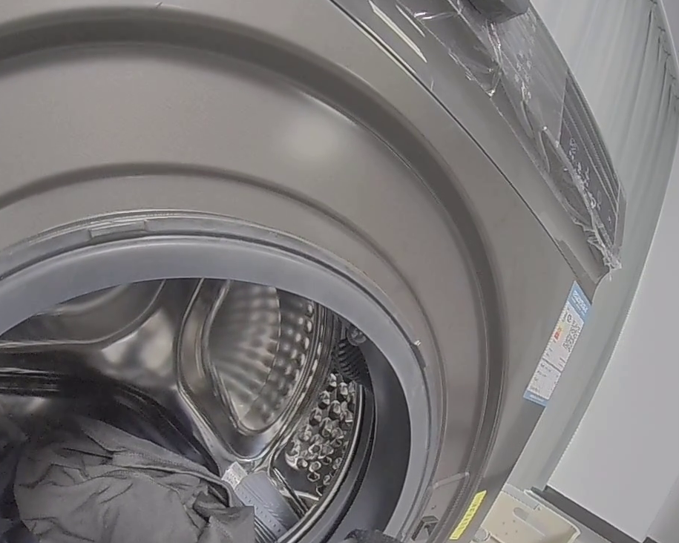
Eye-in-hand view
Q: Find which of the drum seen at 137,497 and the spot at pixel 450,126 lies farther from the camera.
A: the drum seen at 137,497
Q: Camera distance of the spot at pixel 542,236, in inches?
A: 9.9 inches
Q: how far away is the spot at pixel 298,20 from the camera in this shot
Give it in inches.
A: 5.4 inches
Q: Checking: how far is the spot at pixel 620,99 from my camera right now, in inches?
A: 55.9 inches
